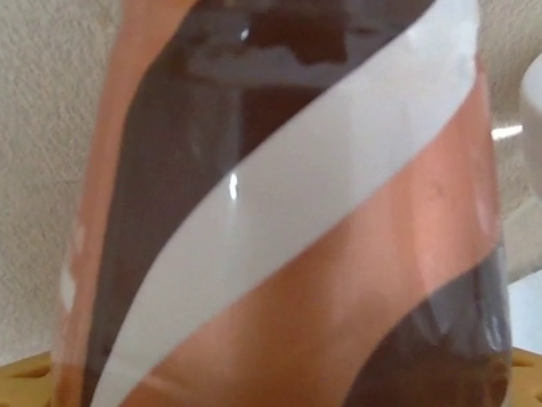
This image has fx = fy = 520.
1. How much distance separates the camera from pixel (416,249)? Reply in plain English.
Estimated at 5.1 cm.
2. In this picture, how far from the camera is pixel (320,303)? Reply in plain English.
About 4.8 cm.
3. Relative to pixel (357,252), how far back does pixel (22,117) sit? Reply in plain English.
The gap is 2.9 cm.
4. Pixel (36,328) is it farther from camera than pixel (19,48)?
Yes
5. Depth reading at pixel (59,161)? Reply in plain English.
8.3 cm.
